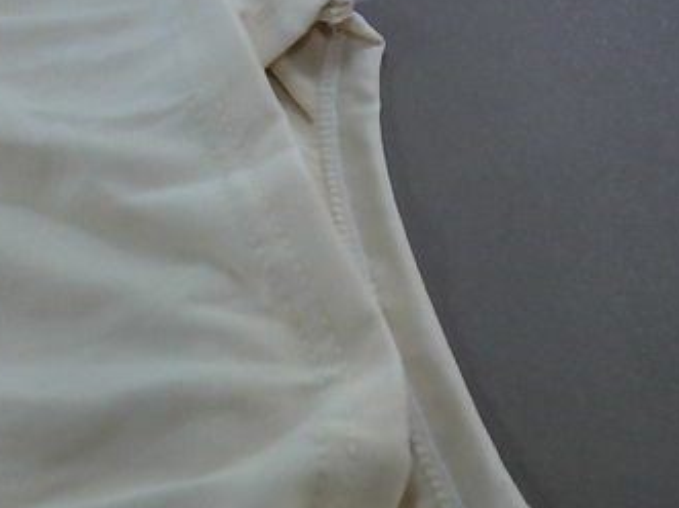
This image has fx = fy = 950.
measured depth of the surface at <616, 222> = 21.7 cm
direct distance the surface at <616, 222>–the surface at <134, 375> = 11.7 cm
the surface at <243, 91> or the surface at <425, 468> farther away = the surface at <243, 91>
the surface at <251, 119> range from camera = 24.0 cm
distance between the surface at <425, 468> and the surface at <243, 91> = 10.6 cm
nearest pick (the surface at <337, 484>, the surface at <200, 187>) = the surface at <337, 484>
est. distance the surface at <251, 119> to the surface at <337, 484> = 9.4 cm
